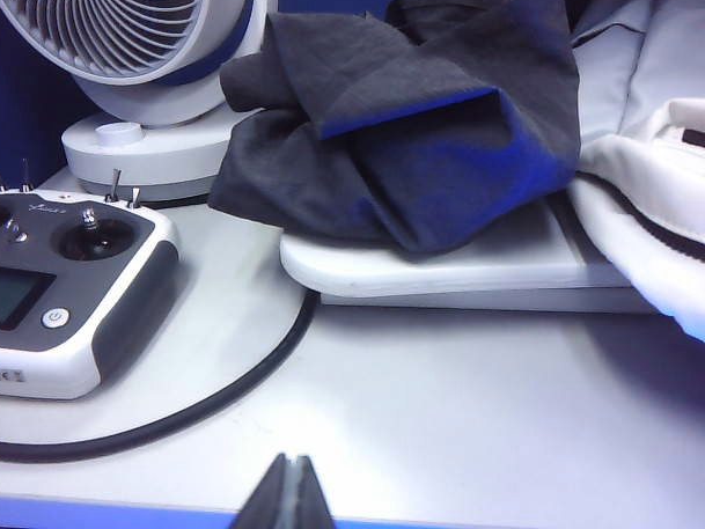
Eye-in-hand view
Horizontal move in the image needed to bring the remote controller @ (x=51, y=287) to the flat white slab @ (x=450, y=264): right.
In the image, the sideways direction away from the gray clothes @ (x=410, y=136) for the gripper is left.
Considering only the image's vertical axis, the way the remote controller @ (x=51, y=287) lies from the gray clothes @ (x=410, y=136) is down.
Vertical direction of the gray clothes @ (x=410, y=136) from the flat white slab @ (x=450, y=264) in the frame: up
